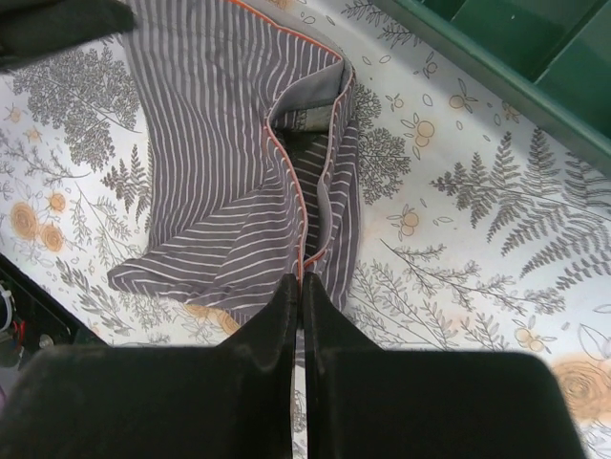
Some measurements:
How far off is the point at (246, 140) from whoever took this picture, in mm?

277 mm

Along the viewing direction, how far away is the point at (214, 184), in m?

0.294 m

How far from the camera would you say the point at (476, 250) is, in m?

0.246 m

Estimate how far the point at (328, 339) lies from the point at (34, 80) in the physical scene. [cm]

40.4 cm

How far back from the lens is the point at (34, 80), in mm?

346 mm

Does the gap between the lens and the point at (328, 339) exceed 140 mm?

No

